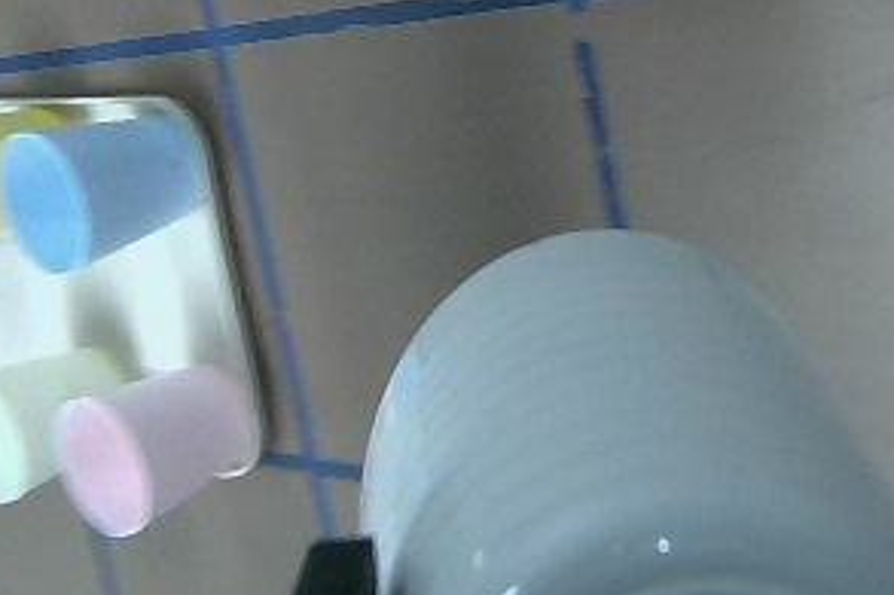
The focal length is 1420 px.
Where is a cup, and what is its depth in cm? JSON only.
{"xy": [144, 443], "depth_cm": 73.1}
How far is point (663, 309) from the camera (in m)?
0.18
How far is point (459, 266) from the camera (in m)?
0.67
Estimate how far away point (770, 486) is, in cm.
13.7
